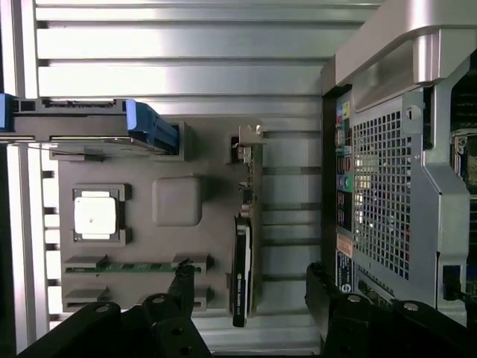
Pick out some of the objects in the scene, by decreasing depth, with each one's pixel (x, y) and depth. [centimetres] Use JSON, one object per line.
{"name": "green RAM stick", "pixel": [104, 268], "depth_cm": 29.8}
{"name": "silver computer case", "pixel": [411, 210], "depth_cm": 18.2}

